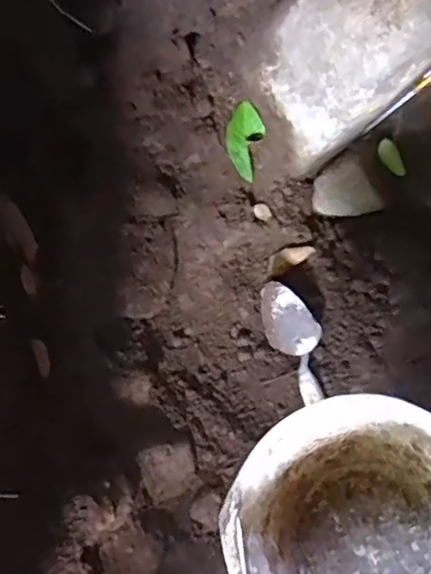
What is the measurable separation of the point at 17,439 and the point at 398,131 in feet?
2.43

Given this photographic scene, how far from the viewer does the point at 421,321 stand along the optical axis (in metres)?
1.02

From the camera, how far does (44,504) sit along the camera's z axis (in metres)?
0.79

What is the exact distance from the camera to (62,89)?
84.2 cm

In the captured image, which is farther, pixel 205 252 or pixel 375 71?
pixel 205 252

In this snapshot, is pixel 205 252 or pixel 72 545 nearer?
pixel 72 545

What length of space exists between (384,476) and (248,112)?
0.63m

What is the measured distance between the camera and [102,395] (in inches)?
36.71

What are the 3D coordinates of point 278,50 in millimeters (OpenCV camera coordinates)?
(102, -379, 965)

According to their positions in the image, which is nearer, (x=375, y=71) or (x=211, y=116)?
(x=375, y=71)

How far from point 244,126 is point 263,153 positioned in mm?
56

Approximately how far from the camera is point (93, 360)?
0.95 meters

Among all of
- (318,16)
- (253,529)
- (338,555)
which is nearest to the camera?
(253,529)

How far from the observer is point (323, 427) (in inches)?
24.71

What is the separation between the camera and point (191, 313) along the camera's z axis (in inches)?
41.85

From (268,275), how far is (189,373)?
21.8cm

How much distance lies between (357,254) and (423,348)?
20.7 cm

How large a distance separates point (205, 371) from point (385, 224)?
0.41m

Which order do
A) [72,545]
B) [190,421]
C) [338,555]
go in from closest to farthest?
1. [338,555]
2. [72,545]
3. [190,421]

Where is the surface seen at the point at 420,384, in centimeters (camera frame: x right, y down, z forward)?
(34.2, 16.2, 98.9)

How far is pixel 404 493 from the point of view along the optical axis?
705mm

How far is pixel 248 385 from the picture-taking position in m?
1.04

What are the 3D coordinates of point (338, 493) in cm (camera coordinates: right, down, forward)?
(14.9, 24.7, 72.6)
